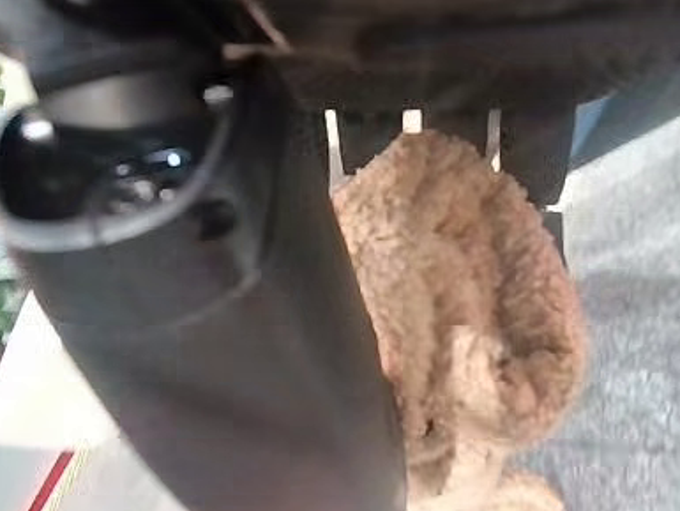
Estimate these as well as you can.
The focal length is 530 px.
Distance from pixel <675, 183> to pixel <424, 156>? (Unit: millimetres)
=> 529mm
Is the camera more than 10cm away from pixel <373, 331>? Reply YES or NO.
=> NO
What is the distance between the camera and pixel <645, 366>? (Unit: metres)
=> 0.460m
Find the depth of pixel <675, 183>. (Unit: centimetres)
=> 50.9cm
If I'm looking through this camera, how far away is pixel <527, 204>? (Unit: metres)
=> 0.095m
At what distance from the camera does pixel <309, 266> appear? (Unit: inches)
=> 2.6in
